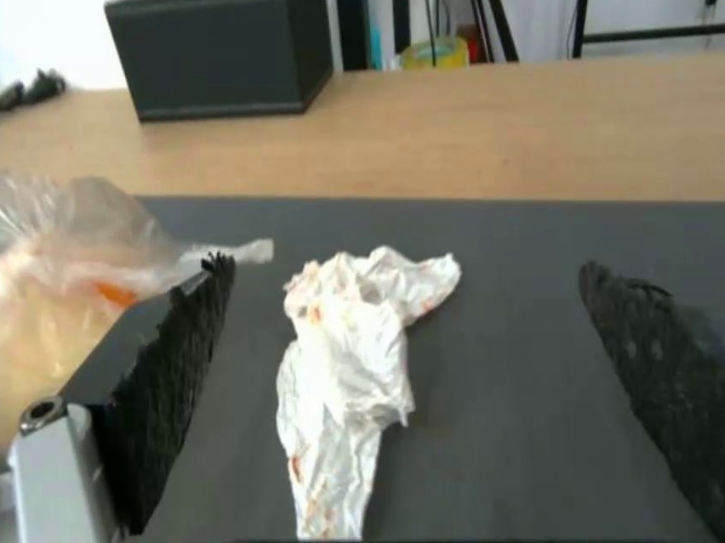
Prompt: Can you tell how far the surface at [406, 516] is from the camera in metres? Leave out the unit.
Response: 0.130

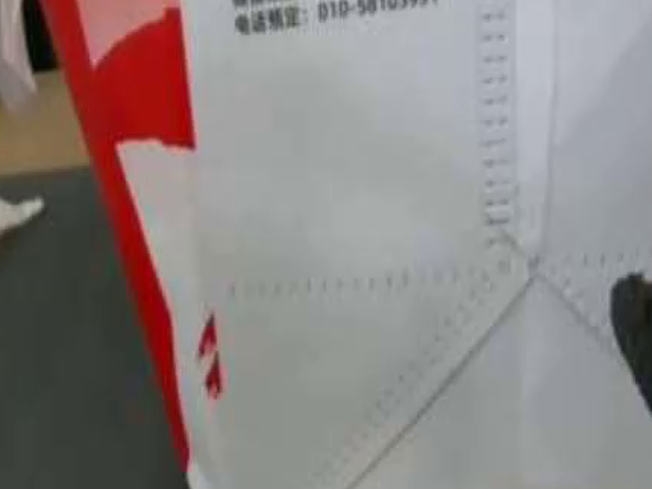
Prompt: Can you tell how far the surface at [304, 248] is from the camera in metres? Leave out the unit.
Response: 0.229

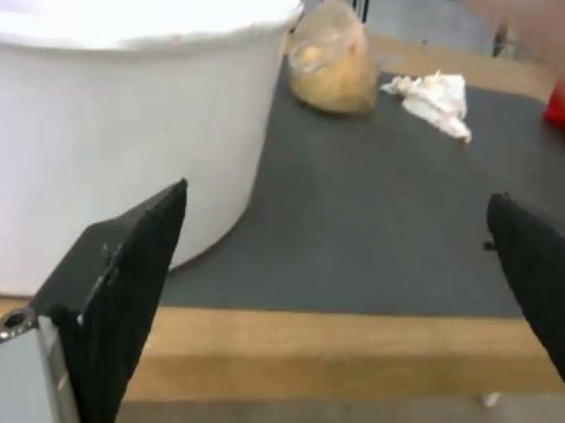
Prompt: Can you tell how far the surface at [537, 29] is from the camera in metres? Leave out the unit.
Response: 0.237

